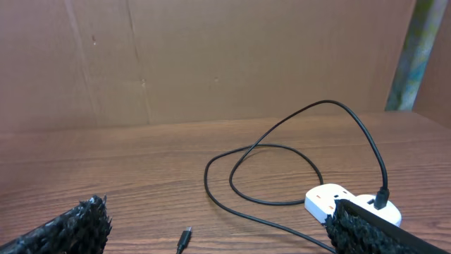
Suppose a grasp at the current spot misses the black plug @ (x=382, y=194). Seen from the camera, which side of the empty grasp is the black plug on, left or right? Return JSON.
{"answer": "right"}
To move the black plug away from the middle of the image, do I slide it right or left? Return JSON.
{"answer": "right"}
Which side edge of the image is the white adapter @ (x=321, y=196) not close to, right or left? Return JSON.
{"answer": "left"}
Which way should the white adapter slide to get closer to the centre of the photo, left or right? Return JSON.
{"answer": "left"}
